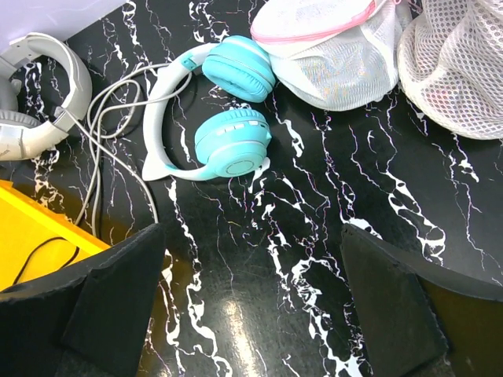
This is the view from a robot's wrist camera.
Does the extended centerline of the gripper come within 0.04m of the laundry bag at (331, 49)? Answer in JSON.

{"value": false}

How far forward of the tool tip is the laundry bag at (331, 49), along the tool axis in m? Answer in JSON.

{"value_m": 0.224}

